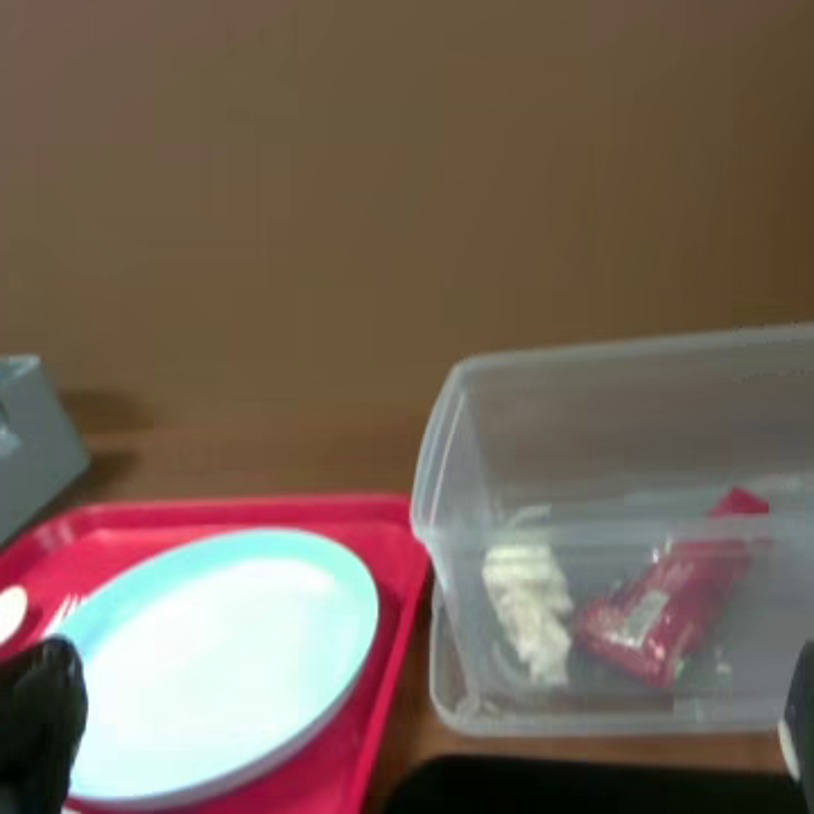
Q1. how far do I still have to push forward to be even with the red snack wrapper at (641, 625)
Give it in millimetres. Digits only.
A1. 158

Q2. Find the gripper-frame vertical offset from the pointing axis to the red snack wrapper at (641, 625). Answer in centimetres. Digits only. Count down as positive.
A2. 13.0

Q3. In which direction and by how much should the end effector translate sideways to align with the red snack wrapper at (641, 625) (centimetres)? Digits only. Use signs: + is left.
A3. -8.1

